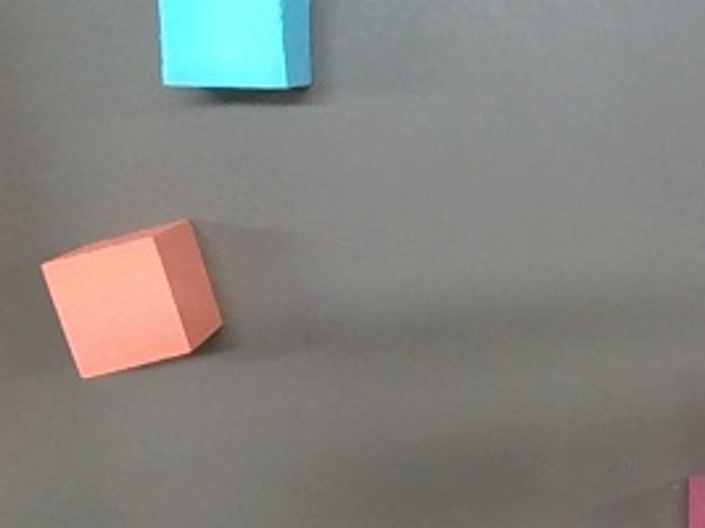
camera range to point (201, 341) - 56.2 cm.
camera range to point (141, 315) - 54.2 cm.
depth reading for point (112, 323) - 54.5 cm.
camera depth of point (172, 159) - 58.8 cm.
